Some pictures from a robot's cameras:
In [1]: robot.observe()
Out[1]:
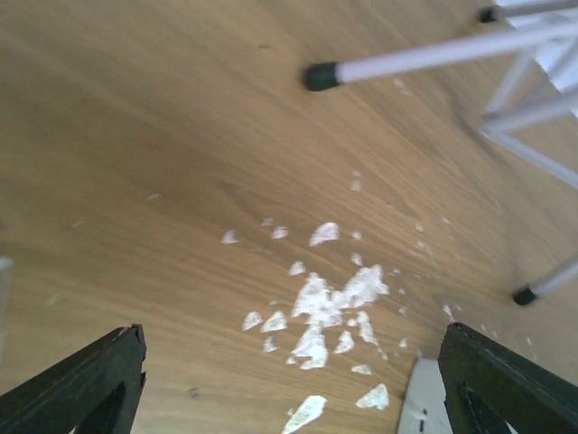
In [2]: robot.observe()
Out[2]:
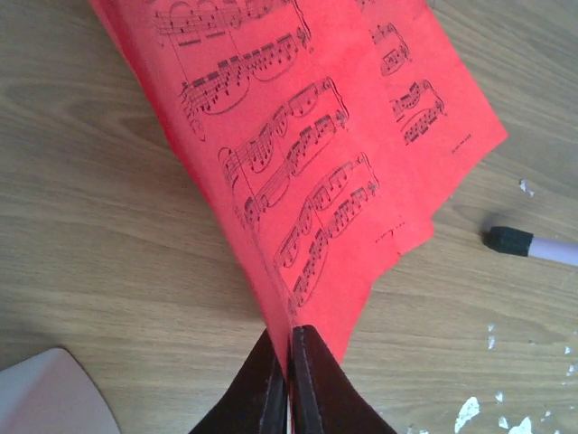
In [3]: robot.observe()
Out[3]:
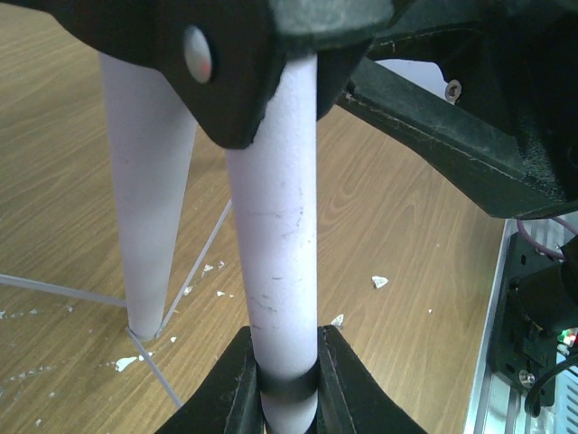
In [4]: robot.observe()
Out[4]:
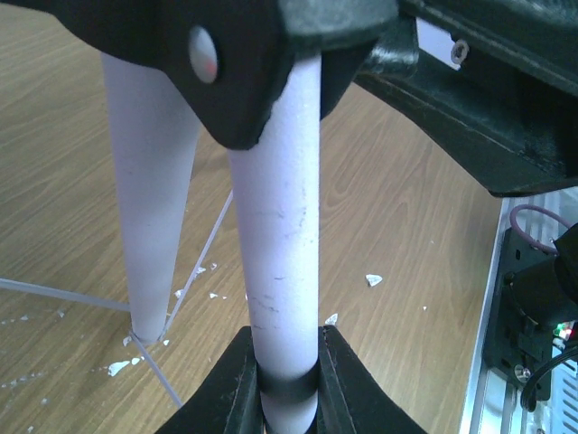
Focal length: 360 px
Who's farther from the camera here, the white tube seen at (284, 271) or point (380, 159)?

point (380, 159)

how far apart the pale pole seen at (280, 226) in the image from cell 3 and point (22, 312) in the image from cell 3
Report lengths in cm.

26.0 cm

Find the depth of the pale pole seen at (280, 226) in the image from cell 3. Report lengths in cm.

5.7 cm

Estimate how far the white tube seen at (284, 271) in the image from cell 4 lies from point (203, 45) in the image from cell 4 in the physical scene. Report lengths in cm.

3.7 cm

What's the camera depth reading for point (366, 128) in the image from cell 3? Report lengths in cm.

46.1 cm

